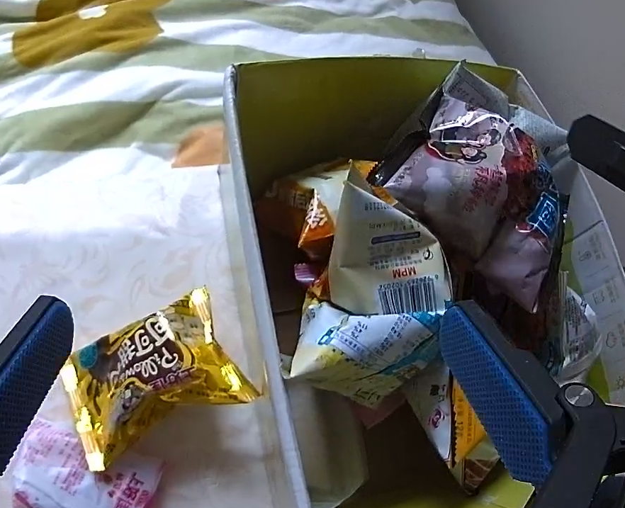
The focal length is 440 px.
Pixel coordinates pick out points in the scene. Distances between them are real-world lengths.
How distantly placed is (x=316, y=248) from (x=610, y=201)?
755 millimetres

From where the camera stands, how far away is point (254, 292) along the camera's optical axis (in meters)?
0.201

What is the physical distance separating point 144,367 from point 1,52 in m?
0.622

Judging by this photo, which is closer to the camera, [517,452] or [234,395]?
[517,452]

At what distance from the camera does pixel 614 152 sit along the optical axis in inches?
4.98

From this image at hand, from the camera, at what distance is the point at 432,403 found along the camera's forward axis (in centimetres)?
23.7

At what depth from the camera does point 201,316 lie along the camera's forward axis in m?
0.270

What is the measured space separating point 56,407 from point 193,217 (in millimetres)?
182

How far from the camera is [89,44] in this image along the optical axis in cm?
55.8

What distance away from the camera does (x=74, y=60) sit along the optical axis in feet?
1.772

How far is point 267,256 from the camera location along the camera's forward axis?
1.103 feet

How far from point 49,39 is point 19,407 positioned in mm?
694

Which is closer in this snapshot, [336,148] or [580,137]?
[580,137]

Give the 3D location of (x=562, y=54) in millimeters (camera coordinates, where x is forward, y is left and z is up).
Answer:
(773, -567, 402)

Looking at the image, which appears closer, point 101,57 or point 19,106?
point 19,106

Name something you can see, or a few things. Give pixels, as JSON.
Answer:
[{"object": "snack box", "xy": [261, 255]}]

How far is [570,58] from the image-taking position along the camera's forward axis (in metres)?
0.757

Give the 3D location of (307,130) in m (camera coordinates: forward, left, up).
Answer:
(0.307, 0.003, 0.089)
